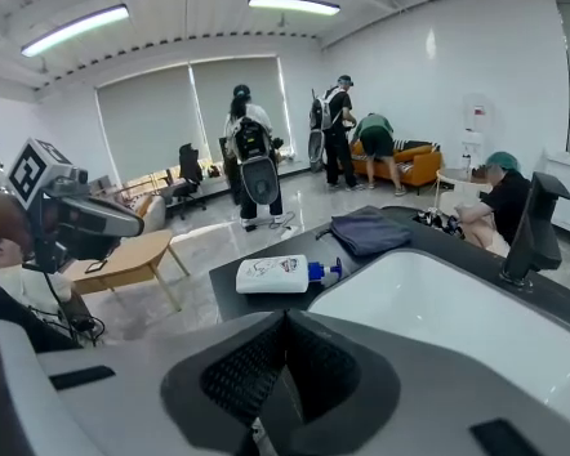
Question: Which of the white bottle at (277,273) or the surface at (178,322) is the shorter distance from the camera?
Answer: white bottle at (277,273)

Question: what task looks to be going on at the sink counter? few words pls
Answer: maybe tidying or cleaning around the sink

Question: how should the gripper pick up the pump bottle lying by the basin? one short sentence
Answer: Grip it around the middle of the body and keep clear of the pump so nothing squirts out.

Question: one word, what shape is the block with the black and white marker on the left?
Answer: cube

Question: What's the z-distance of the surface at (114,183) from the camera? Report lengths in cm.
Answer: 264

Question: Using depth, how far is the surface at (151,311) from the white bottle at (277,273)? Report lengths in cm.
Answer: 147

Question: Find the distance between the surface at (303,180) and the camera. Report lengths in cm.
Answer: 347

